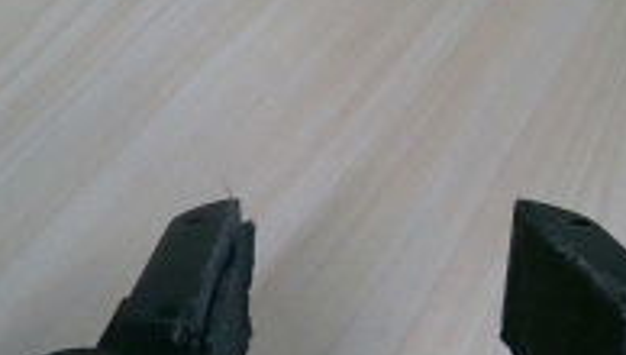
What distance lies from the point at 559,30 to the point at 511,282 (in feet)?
0.49

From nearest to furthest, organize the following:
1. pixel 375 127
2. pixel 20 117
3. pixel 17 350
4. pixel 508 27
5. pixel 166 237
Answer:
pixel 166 237
pixel 17 350
pixel 20 117
pixel 375 127
pixel 508 27

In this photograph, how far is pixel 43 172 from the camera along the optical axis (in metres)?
0.17

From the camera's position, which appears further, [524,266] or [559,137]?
[559,137]

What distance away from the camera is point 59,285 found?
154 millimetres

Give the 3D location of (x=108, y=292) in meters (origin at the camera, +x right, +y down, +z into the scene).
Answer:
(-0.046, 0.026, 0.156)

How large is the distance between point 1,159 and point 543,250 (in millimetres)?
128

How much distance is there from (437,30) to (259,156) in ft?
0.24

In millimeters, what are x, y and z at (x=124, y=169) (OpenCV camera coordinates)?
(-46, -2, 171)

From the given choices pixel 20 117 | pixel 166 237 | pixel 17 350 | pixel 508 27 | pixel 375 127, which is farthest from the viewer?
pixel 508 27

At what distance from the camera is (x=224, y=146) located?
0.18 meters

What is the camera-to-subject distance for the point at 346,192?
0.600 ft

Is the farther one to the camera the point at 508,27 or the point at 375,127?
the point at 508,27

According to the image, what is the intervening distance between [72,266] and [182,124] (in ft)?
0.15

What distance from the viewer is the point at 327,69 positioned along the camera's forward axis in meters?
0.20

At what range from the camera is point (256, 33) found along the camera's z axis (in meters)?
0.20

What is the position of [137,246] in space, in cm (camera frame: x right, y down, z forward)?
(-4.1, 1.6, 16.3)

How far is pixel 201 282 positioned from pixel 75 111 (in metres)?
0.11

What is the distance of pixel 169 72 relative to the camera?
18.7 centimetres

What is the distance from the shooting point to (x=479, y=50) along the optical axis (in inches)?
8.56

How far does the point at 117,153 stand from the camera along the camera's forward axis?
17.3 cm

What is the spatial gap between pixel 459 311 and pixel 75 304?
0.301ft

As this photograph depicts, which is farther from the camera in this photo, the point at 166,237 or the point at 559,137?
the point at 559,137
